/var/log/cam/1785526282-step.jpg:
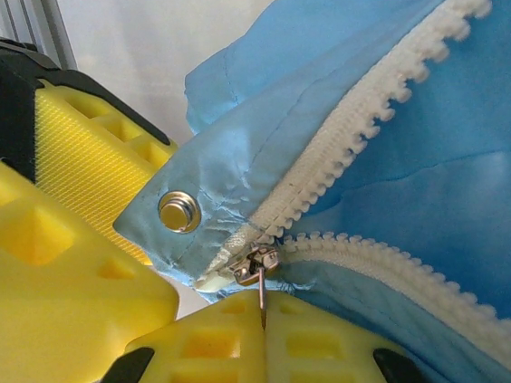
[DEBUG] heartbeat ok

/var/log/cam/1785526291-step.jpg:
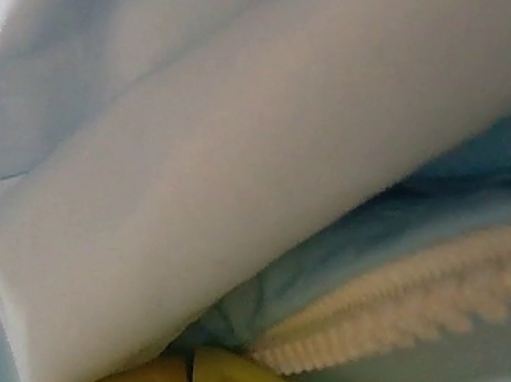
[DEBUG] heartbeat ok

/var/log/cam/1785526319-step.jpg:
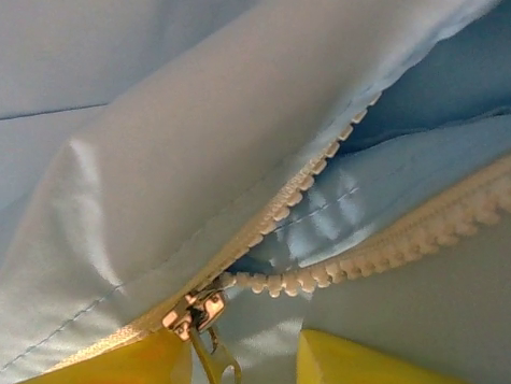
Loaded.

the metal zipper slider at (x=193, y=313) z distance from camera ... 9 centimeters
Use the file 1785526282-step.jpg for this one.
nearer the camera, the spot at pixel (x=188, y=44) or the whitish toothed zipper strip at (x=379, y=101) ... the whitish toothed zipper strip at (x=379, y=101)
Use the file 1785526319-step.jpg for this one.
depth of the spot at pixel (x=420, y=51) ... 7 centimeters
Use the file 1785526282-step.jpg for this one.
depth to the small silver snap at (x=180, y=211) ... 9 centimeters
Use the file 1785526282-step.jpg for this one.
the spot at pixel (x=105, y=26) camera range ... 24 centimeters
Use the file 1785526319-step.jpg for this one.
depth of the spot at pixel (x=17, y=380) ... 10 centimeters
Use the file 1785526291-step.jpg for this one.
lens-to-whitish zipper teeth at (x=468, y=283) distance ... 7 centimeters
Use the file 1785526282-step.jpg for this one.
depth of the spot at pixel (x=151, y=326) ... 7 centimeters
